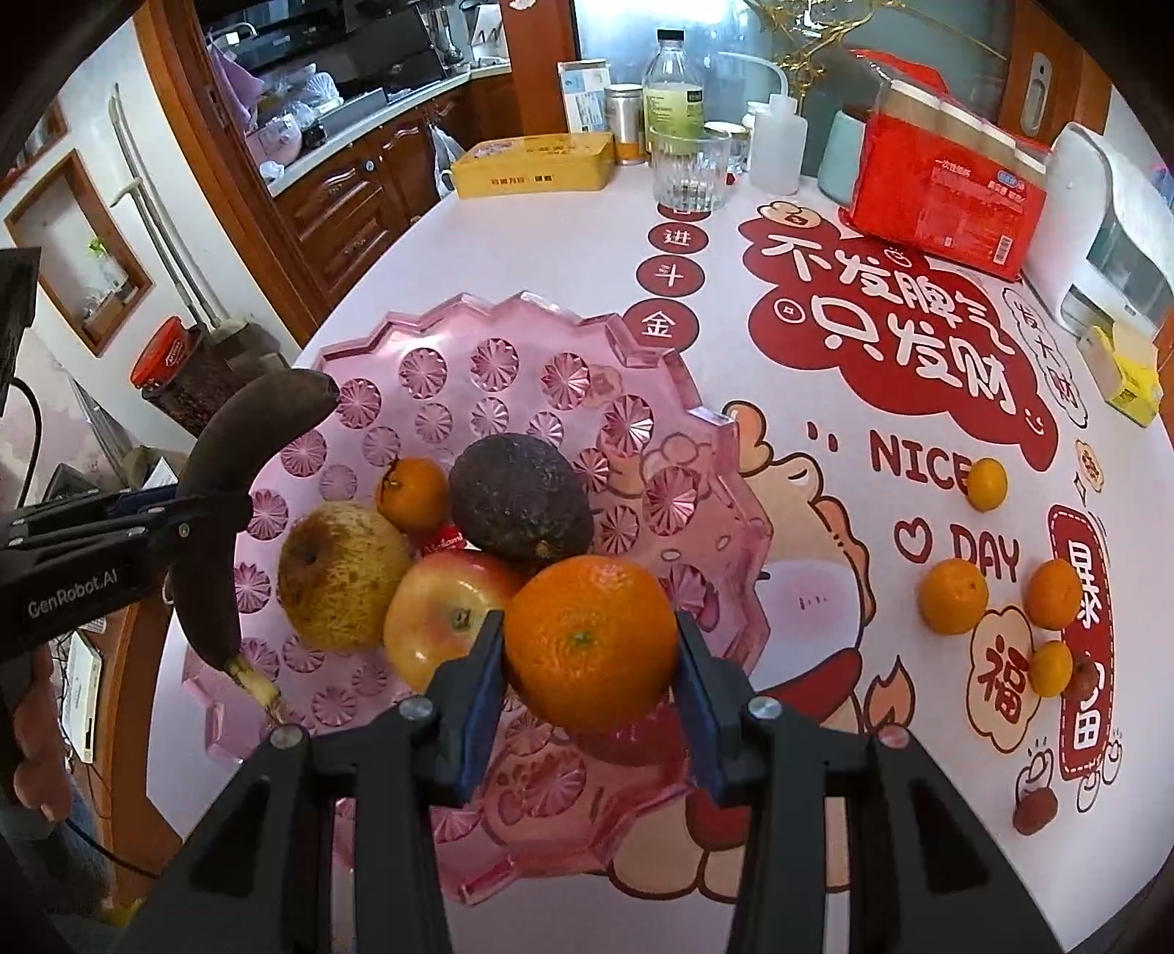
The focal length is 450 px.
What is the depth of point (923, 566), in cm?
20.2
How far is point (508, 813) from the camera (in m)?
0.13
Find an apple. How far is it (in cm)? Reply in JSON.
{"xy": [441, 617], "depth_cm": 15.6}
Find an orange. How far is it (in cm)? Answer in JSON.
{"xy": [591, 646], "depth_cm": 9.4}
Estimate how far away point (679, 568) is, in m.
0.17
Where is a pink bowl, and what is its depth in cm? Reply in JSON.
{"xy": [661, 353], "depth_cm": 18.9}
